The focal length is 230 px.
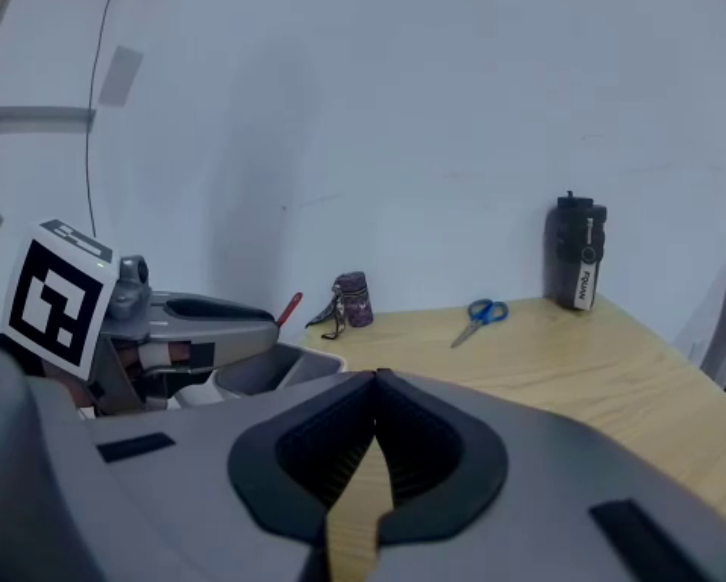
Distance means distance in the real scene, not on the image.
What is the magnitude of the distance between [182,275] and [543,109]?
0.923 m

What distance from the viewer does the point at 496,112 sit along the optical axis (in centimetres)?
27.2

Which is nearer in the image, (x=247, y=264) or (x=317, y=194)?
(x=317, y=194)

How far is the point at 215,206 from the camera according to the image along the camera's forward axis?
0.460 m

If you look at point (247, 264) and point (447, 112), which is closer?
point (447, 112)

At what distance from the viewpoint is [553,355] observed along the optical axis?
0.247 metres

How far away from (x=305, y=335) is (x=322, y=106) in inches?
17.03

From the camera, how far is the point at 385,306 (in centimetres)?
46.0

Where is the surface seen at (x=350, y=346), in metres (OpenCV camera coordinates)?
(-0.021, 0.093, 0.385)

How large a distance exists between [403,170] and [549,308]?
35.7 cm

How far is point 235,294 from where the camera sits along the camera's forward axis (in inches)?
21.34

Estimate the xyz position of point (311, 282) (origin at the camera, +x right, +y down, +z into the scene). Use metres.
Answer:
(-0.108, -0.016, 0.477)

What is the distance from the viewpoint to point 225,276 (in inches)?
20.84

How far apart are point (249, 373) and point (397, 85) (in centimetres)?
47.0

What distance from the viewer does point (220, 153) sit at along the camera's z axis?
0.407 m

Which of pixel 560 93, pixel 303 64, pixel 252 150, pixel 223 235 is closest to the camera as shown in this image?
pixel 560 93

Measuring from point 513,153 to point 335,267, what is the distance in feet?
1.265

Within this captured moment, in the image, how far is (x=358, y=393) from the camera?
0.096 metres

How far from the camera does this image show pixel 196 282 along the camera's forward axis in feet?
1.856

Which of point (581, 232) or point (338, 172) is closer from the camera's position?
point (581, 232)

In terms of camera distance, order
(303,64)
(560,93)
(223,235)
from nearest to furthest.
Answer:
(560,93)
(303,64)
(223,235)

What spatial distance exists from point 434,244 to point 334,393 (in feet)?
1.154

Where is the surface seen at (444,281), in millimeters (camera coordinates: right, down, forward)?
(152, -16, 411)
